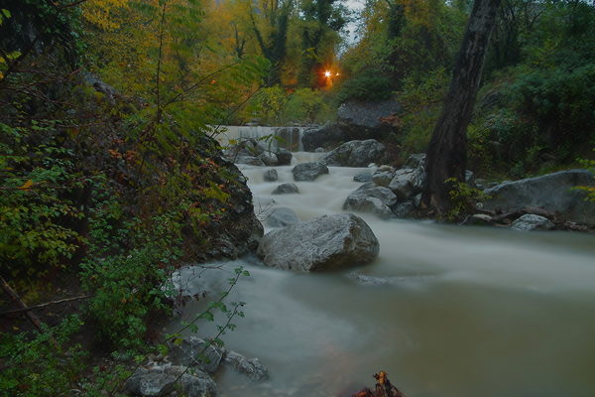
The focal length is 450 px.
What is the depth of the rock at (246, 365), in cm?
316.0
